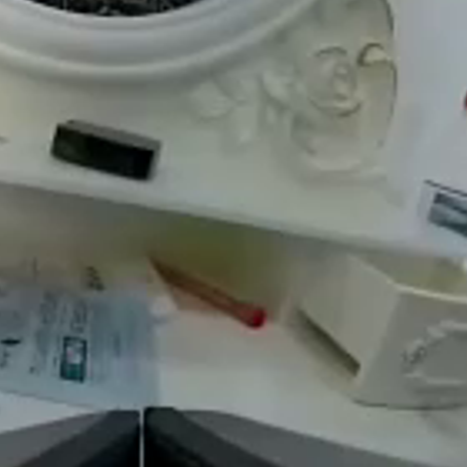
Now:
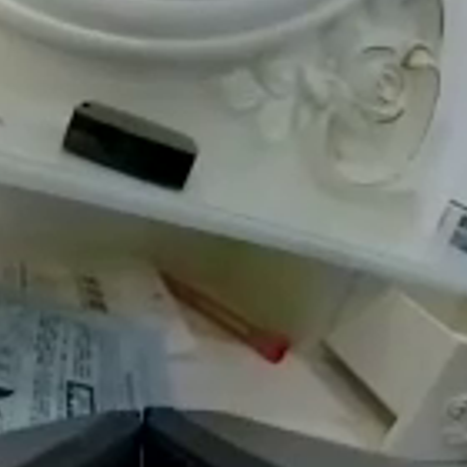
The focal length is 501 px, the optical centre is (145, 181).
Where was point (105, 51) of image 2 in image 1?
[88, 79]
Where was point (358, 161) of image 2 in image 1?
[326, 152]
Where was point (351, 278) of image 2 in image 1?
[316, 248]
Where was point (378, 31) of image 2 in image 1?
[328, 35]
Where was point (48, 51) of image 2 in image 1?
[43, 83]
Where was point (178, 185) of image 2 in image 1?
[145, 177]
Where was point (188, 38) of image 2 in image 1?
[155, 61]
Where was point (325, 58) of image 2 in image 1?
[281, 64]
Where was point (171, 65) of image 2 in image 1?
[144, 84]
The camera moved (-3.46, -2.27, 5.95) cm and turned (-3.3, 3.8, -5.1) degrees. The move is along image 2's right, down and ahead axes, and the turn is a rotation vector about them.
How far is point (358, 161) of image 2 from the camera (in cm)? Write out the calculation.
In image 1: (326, 152)
Lens distortion: too large to triangulate
Estimated depth ≈ 39.3 cm
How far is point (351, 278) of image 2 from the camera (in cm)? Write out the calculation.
In image 1: (316, 248)
Lens distortion: too large to triangulate
Estimated depth ≈ 29.3 cm
